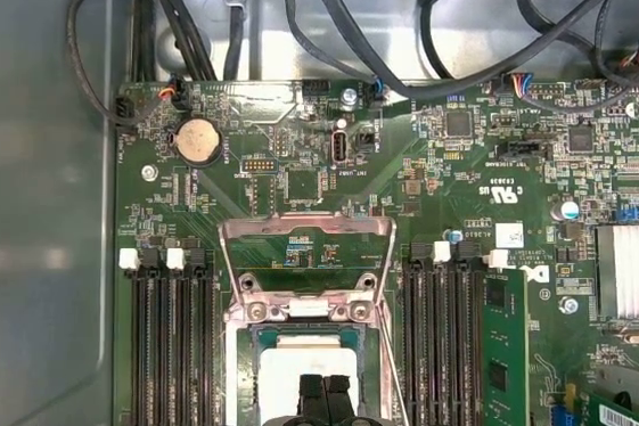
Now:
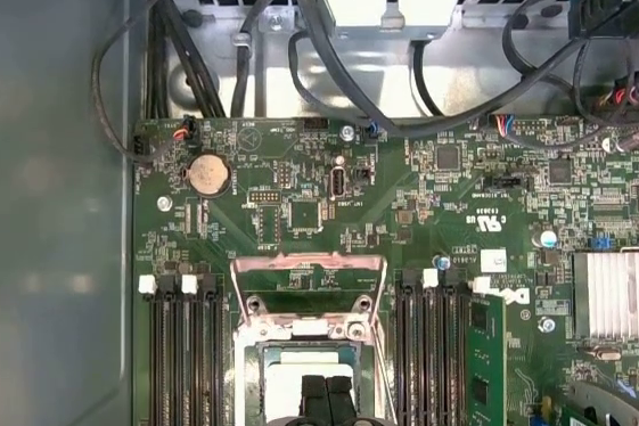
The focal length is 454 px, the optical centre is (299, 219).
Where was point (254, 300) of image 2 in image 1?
[247, 278]
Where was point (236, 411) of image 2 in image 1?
[227, 402]
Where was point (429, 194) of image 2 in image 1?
[439, 162]
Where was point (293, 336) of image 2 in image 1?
[290, 318]
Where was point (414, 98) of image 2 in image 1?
[421, 62]
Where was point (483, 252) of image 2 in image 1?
[498, 226]
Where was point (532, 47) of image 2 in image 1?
[548, 6]
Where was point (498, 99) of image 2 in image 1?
[514, 58]
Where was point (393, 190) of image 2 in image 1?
[399, 159]
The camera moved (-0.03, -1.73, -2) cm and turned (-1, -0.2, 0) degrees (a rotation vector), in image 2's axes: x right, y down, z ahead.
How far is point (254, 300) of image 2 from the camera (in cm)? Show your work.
In image 1: (247, 278)
Lens distortion: small
Corrected for the turn = (247, 278) rotated by (1, 0.2, 0) degrees = (249, 270)
Parallax in y = 270 - 300 = -30 px
Pixels from centre = 270 - 219 = 51 px
Depth = (focal length * move down - pixels from centre * move ahead) / parallax = (454 * (-1.73) - 51 * (-2)) / (-30) = (-785.42 - (-102)) / (-30) = -683.42 / (-30) = 22.8 cm
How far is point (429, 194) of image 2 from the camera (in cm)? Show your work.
In image 1: (439, 162)
Lens distortion: small
Corrected for the turn = (439, 162) rotated by (1, 0.2, 0) degrees = (441, 154)
Parallax in y = 154 - 194 = -40 px
Pixels from centre = 154 - 219 = -65 px
Depth = (focal length * move down - pixels from centre * move ahead) / parallax = (454 * (-1.73) - (-65) * (-2)) / (-40) = (-785.42 - 130) / (-40) = -915.42 / (-40) = 22.9 cm
